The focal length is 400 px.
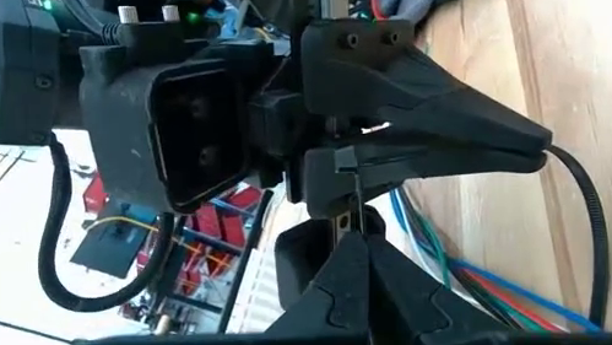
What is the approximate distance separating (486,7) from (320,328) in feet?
0.834

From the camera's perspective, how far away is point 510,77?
0.635 feet

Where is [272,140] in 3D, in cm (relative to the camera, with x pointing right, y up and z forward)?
(-1.2, 1.2, 15.0)

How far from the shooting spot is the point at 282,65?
0.149m

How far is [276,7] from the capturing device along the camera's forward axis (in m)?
0.147

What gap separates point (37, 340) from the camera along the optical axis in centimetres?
294.6

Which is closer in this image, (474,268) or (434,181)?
(474,268)

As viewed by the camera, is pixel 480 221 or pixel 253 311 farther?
pixel 253 311

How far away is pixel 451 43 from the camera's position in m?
0.273

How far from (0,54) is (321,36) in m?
0.124

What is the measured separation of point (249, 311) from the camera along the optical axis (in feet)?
1.284

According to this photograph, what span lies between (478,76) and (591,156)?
0.105 metres

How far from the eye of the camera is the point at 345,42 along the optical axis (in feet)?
0.451

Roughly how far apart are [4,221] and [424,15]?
12.521ft

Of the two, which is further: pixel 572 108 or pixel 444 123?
pixel 572 108

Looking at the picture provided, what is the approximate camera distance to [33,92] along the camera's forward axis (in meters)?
0.171

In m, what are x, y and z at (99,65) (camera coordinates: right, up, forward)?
(-0.068, 0.035, 0.137)
